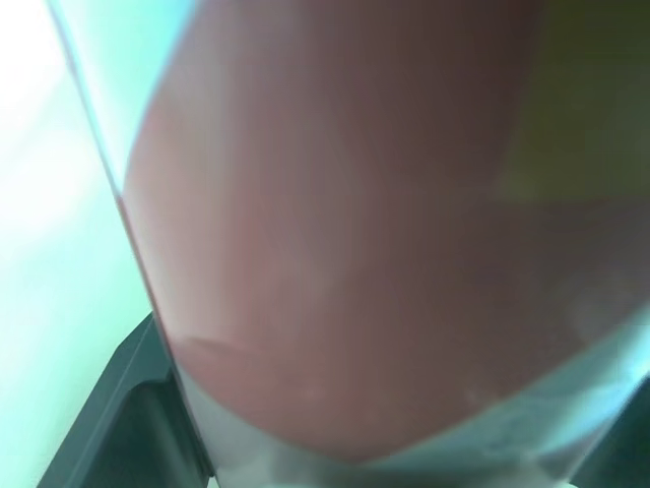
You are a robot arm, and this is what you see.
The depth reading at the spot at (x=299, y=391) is 6.6 centimetres.
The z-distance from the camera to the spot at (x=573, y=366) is 6.0 centimetres.
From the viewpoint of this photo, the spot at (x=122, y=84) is 5.3 centimetres away.
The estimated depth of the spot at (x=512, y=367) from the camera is 6.0 centimetres.
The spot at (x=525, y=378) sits 6.1 centimetres from the camera.
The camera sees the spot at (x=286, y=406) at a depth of 6.7 centimetres.
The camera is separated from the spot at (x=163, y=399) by 6.6 centimetres.
